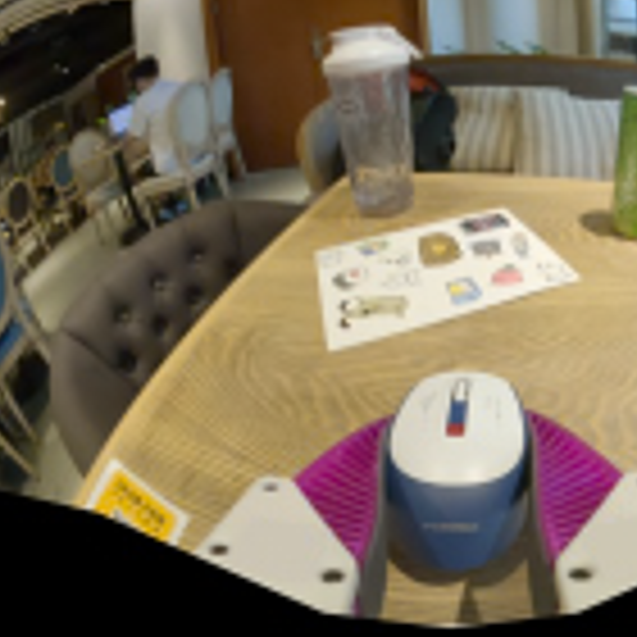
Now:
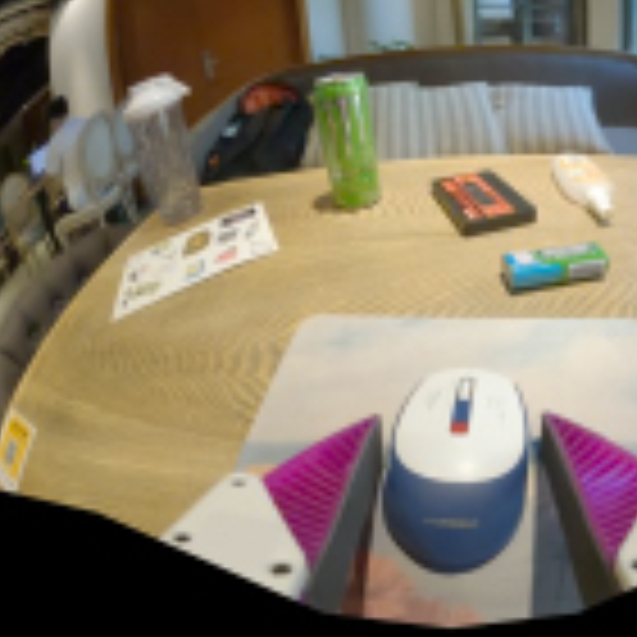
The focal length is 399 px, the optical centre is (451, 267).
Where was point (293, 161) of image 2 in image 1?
[442, 156]
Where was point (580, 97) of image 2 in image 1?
out of view
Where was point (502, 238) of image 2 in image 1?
out of view
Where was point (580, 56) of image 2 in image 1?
out of view
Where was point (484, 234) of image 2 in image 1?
out of view
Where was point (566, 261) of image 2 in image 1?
out of view
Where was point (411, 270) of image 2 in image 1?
out of view
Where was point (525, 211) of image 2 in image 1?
out of view
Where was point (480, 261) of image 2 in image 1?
out of view
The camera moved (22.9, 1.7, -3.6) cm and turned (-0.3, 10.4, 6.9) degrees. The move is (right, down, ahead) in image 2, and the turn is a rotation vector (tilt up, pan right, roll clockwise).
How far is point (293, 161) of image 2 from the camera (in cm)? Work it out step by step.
In image 1: (442, 156)
Lens distortion: too large to triangulate
Depth by eye: about 118.2 cm
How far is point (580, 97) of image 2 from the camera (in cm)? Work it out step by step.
In image 1: out of view, so can't triangulate
Depth by eye: about 124.1 cm
